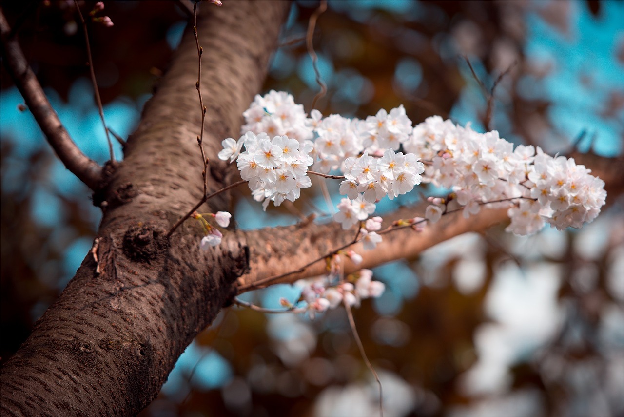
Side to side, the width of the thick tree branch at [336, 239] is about 7 centimeters.
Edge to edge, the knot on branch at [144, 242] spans 4 centimeters.
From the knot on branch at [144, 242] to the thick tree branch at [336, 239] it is 28 centimeters.
